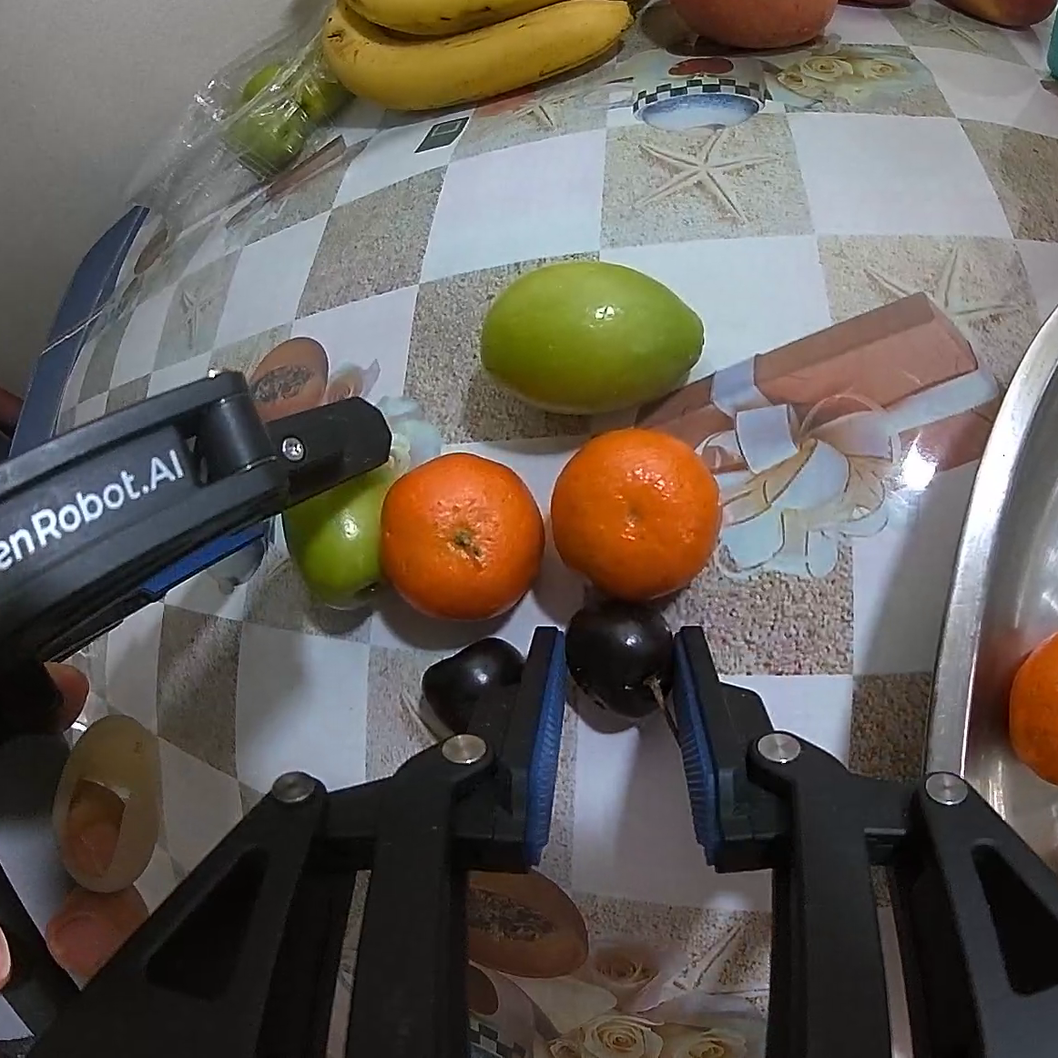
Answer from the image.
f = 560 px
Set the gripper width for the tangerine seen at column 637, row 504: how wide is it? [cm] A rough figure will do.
4 cm
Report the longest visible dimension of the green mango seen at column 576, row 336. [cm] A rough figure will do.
5 cm
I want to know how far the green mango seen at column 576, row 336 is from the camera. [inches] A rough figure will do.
5 in
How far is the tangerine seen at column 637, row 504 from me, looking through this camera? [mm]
109 mm
